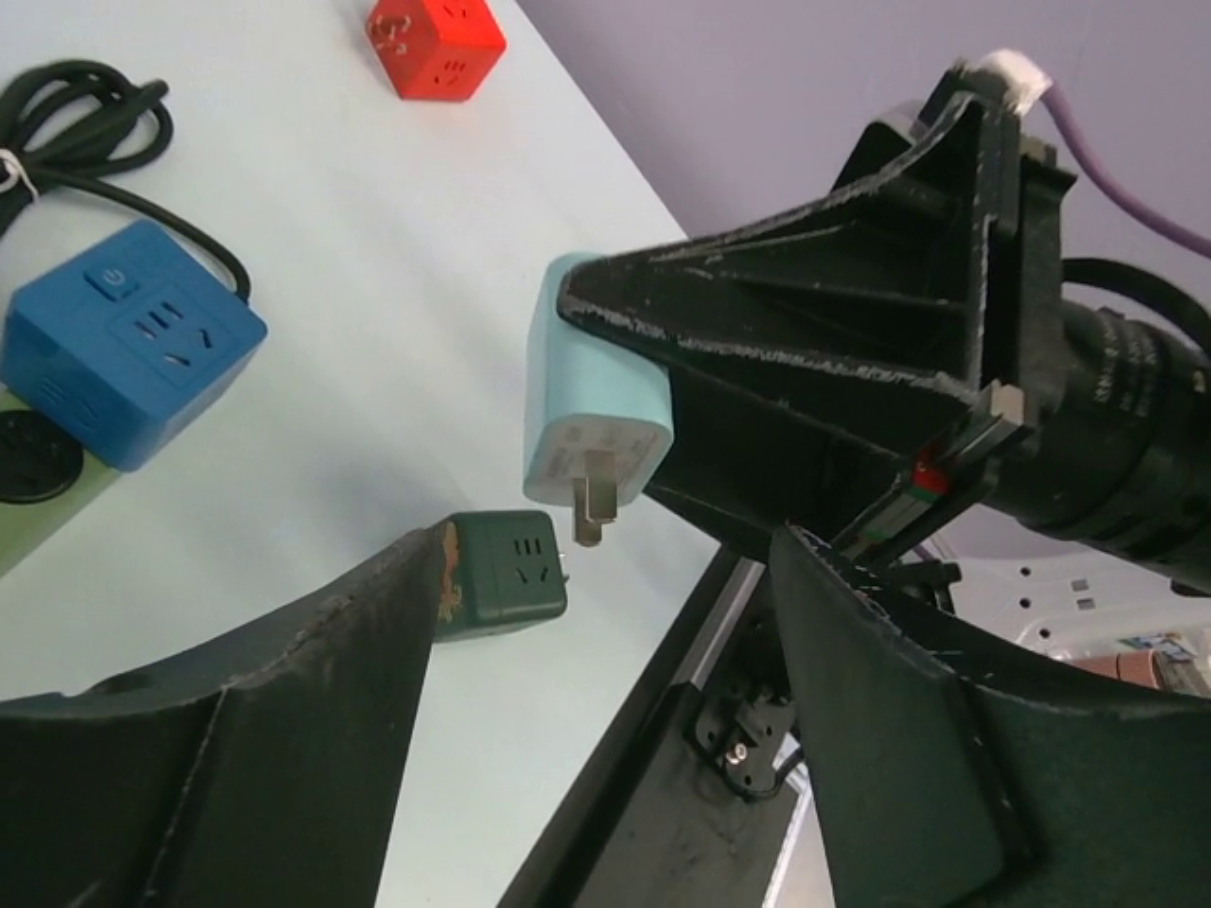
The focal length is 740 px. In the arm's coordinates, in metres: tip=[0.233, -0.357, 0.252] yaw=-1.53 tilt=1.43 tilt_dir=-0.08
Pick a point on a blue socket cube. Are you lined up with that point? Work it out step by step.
Blue socket cube: pixel (133, 360)
Spot straight below the gripper: (254, 714)
Error right in the image ≈ -0.086 m
Error up in the image ≈ 0.095 m
Image right, in the arm's axes = (cos(yaw), sin(yaw)) = (cos(-1.53), sin(-1.53)) = (0.041, -0.999)
Image up, in the arm's axes = (-sin(yaw), cos(yaw)) = (0.999, 0.041)
Move = error right · image right + error up · image up = -0.086 · (0.041, -0.999) + 0.095 · (0.999, 0.041) = (0.091, 0.090) m
Target = tip + move = (0.233, -0.357) + (0.091, 0.090) = (0.324, -0.267) m
Distance to move = √(0.091² + 0.090²) = 0.128 m
Lined up (within 0.02 m)? 0.128 ≥ 0.02, so no
